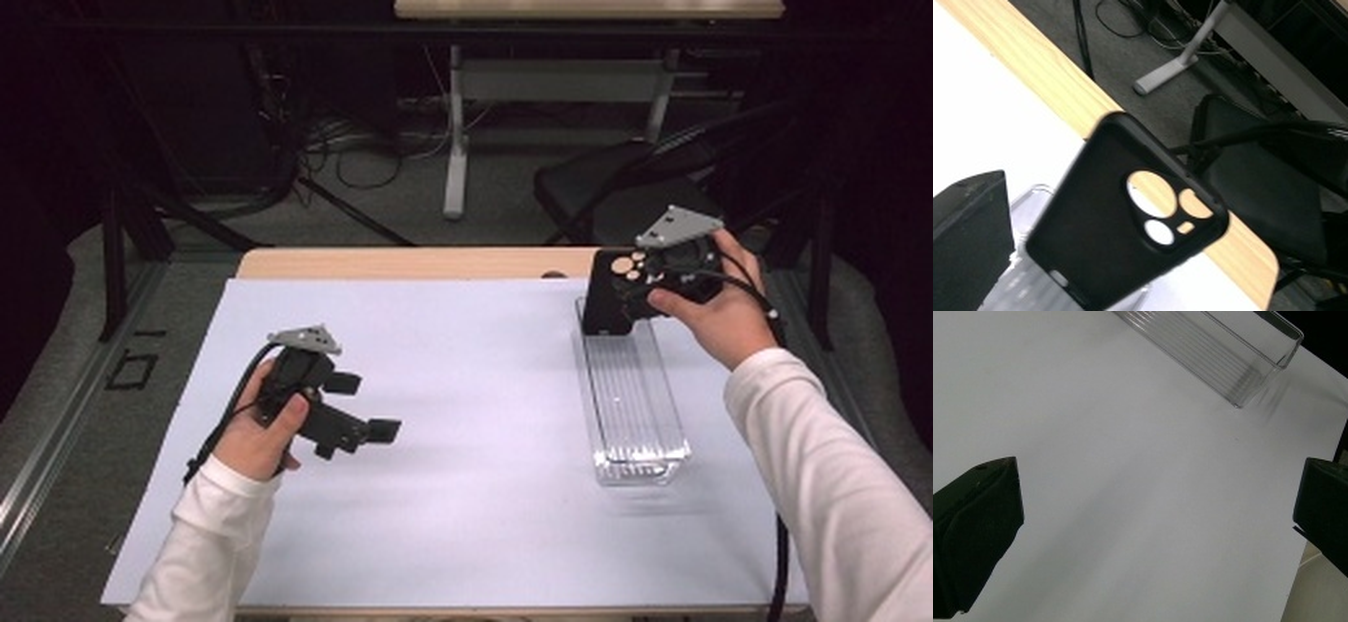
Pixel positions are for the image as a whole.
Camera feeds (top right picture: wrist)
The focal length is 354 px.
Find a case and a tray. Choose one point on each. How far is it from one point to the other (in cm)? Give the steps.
Case: at (1106, 227), depth ≈ 20.7 cm
Tray: at (1026, 306), depth ≈ 25.3 cm
Offset across the image ≈ 9.2 cm
Depth offset = 25.3 − 20.7 = 4.6 cm
Distance = √(offset across the image² + depth offset²) = √(9.2² + 4.6²) = 10.3 cm
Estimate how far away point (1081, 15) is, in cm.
156.9
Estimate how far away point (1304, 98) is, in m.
1.514
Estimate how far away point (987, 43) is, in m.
0.391
